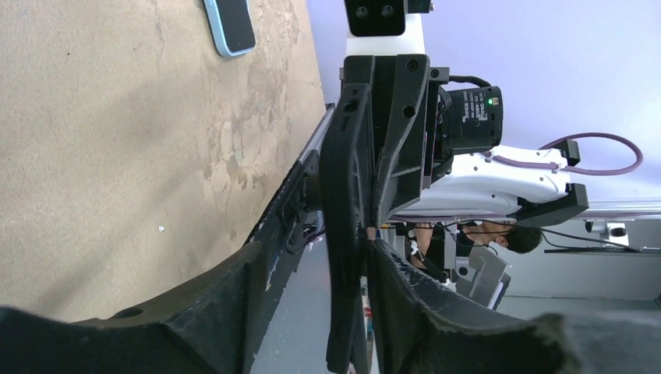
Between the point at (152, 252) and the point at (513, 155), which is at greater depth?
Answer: the point at (513, 155)
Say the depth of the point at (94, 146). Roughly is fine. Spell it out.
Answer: two hundred sixteen millimetres
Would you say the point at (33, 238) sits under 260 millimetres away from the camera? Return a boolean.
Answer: true
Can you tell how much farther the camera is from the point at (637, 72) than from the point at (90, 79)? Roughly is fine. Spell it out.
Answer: four hundred one millimetres
